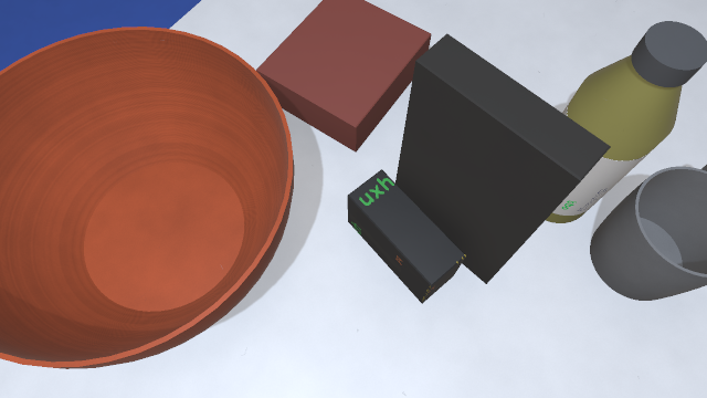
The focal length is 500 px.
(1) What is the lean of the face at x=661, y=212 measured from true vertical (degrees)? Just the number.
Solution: 5
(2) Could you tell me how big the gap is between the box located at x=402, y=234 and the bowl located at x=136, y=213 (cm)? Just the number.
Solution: 4
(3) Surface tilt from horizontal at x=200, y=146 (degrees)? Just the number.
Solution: 50
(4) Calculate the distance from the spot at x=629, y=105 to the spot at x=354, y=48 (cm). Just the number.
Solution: 21
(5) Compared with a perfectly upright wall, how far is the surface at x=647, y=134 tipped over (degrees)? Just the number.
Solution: 24
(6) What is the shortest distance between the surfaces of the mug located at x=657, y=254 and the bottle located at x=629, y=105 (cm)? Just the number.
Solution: 1
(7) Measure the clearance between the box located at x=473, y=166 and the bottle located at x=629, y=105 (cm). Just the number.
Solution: 5
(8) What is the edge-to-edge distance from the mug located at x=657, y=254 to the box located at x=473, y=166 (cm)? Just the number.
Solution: 6
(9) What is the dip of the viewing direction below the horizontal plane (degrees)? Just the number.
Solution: 65
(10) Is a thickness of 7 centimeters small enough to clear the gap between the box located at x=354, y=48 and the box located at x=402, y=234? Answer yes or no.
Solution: no
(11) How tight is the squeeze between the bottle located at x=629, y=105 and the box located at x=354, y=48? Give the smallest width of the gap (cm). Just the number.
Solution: 12
